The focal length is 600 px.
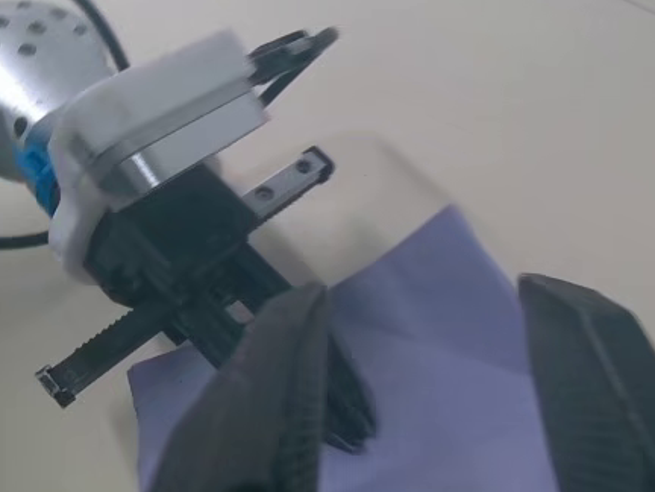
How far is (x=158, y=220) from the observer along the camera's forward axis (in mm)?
168

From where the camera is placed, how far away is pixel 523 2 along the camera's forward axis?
325 millimetres

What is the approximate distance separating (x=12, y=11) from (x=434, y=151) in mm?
169

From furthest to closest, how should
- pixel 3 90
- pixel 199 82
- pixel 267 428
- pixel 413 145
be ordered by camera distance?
pixel 413 145, pixel 3 90, pixel 199 82, pixel 267 428

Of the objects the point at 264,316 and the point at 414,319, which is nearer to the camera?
the point at 264,316

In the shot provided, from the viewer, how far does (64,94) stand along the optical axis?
19.0 cm

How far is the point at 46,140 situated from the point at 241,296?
7.4 cm

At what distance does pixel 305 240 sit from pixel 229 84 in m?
0.115

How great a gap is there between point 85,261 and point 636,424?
0.156m

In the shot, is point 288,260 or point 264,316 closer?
point 264,316

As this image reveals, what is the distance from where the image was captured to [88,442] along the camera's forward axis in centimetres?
21.5

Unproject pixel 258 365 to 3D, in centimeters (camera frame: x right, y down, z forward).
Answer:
(-0.8, 1.4, 7.1)

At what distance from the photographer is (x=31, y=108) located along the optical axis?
0.621 ft

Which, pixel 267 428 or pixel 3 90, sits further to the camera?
pixel 3 90

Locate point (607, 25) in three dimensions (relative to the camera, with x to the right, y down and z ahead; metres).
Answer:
(0.146, -0.115, 0.294)

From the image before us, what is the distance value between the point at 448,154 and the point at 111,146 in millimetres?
168

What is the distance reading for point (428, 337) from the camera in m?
0.205

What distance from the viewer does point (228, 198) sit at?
179mm

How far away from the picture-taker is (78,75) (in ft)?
0.645

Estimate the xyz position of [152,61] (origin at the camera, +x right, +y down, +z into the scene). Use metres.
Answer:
(-0.038, -0.040, 0.132)

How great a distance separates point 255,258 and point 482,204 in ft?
0.330

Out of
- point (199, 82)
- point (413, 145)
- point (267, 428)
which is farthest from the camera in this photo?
point (413, 145)

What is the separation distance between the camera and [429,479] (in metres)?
0.173
